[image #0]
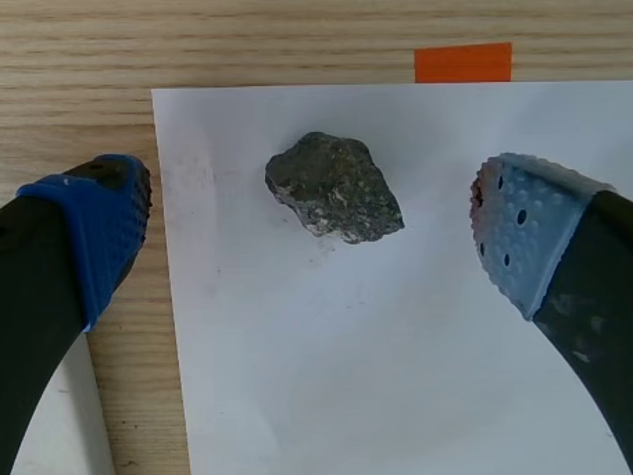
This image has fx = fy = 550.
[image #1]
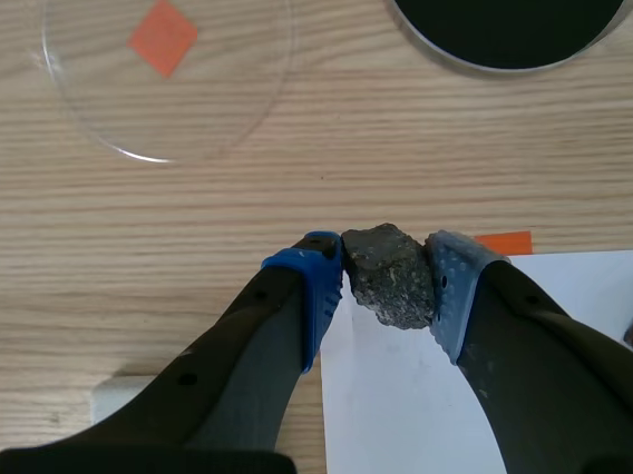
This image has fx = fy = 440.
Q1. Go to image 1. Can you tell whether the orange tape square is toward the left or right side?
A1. left

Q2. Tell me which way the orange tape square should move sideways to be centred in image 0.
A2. left

